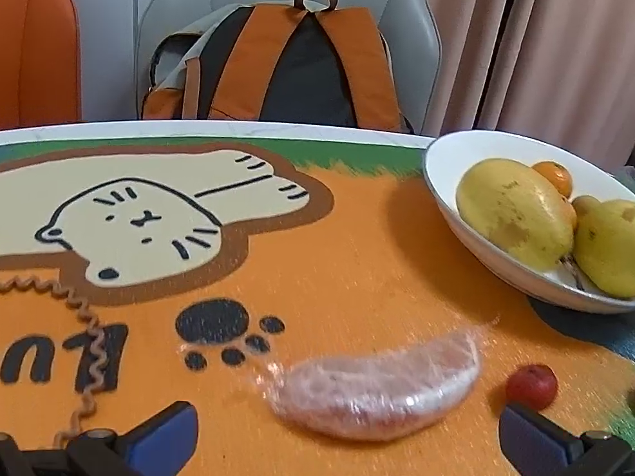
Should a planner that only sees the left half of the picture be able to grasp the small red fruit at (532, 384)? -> no
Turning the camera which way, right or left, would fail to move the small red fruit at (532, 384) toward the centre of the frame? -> left
